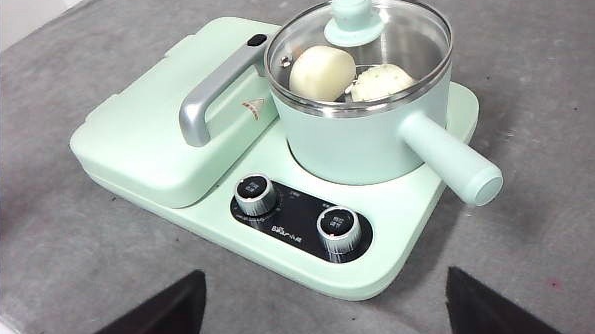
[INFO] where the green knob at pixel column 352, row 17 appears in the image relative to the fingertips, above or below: above
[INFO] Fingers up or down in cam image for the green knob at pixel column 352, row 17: up
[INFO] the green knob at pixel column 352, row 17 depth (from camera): 13.5 in
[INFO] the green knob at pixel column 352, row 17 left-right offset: right by 0.8 in
